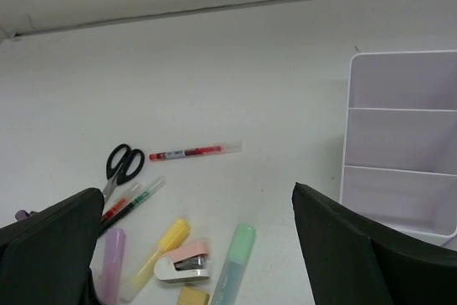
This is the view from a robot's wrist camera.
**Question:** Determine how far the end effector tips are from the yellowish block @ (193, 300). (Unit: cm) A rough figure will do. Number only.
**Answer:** 27

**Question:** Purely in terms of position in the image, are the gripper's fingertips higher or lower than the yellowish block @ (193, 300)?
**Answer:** higher

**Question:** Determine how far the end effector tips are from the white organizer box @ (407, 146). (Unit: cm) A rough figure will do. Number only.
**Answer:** 28

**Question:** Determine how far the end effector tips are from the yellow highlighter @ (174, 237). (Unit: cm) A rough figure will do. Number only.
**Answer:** 28

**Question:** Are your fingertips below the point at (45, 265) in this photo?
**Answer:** no

